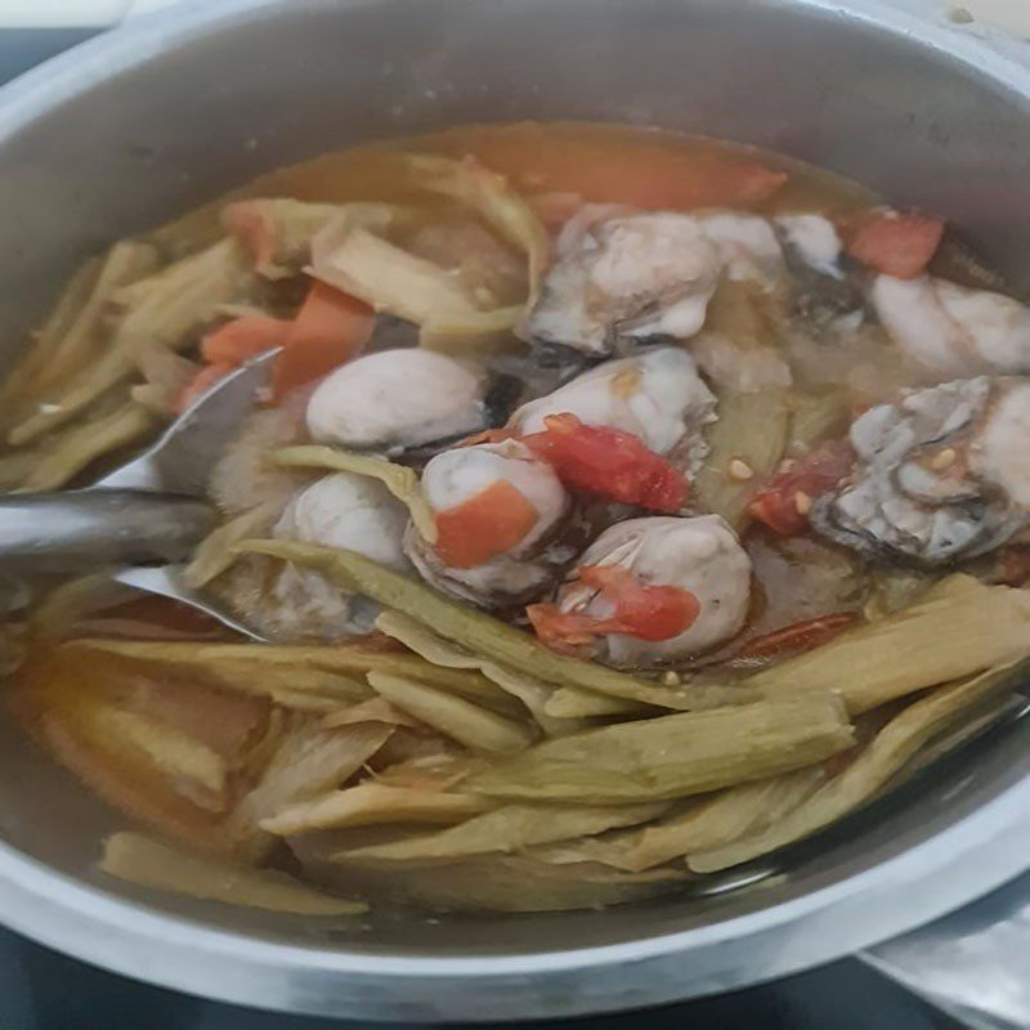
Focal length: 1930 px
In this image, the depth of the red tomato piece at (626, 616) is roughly 36.2 cm.
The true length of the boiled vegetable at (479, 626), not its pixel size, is 10.2 cm.
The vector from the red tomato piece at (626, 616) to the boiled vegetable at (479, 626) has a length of 2.9 cm.
